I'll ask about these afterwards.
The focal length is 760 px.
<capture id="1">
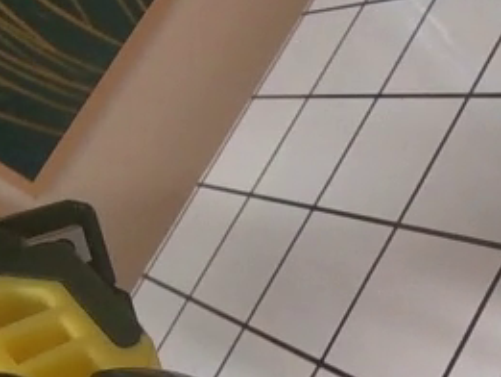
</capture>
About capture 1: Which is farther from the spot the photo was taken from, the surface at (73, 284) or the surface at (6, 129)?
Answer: The surface at (6, 129).
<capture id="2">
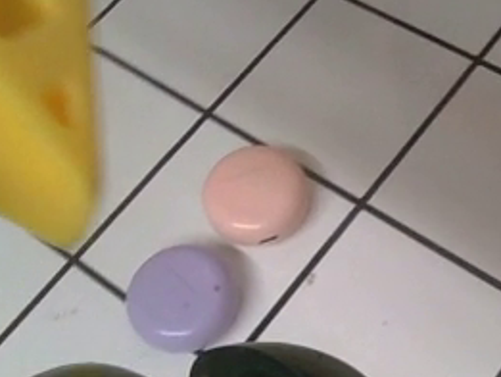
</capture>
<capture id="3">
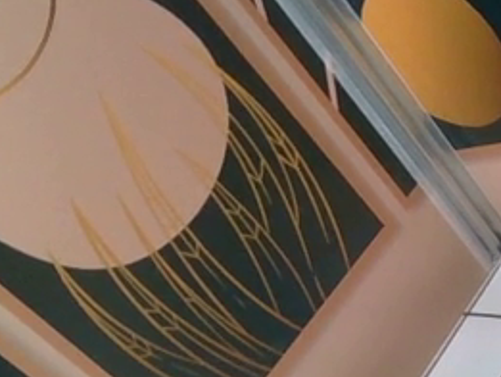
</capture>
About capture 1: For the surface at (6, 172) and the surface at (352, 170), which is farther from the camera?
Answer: The surface at (6, 172).
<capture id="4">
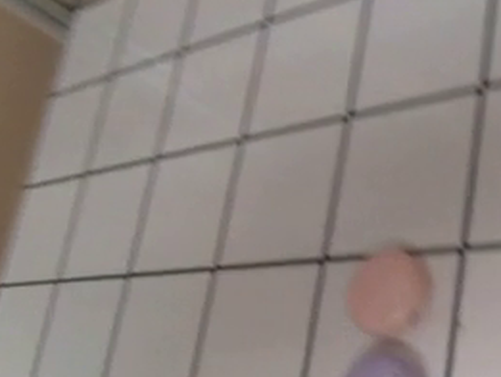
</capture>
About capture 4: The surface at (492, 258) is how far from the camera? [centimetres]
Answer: 38.9 cm.
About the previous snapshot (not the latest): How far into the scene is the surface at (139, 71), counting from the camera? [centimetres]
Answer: 72.3 cm.
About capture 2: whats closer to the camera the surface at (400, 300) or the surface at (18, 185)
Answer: The surface at (18, 185).
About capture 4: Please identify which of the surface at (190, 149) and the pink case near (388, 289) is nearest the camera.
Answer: The pink case near (388, 289).
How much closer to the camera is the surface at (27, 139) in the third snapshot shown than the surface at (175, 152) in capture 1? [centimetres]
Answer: 12.7 cm.
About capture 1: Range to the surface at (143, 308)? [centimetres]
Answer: 69.0 cm.
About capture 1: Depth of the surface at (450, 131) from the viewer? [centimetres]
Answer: 49.1 cm.
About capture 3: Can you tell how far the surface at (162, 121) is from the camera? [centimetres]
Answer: 72.8 cm.
